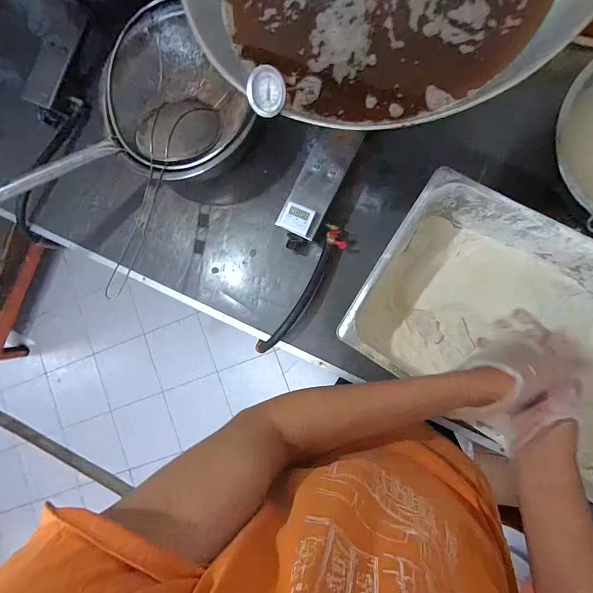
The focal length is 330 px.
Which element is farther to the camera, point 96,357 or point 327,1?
point 96,357

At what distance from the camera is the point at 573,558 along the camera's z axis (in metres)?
0.33

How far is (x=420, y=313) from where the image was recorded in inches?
25.30

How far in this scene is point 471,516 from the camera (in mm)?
390

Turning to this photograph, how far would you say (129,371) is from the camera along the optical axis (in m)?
1.63

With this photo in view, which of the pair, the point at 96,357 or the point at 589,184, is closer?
the point at 589,184

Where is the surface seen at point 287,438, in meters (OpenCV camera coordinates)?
(-0.010, 0.156, 0.358)

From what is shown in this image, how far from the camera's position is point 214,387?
1524mm

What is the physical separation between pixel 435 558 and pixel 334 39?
24.68 inches

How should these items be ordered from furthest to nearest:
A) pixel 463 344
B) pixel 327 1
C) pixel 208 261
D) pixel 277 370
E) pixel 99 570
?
pixel 277 370 > pixel 208 261 > pixel 463 344 > pixel 327 1 > pixel 99 570

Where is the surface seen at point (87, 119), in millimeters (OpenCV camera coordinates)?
(-503, -427, 789)

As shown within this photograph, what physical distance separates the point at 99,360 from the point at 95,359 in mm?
21

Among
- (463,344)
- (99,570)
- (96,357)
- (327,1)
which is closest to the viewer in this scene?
(99,570)

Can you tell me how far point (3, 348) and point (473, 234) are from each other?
2.07 m

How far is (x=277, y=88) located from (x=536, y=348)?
457mm

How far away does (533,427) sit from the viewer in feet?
1.27

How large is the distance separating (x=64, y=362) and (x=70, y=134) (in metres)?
1.35

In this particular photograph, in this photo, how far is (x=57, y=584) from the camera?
0.16m

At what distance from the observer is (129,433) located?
5.277 ft

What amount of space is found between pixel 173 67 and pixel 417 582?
2.892 feet

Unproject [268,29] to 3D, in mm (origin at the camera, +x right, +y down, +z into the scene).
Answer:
(-42, -393, 481)

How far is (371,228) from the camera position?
26.96 inches
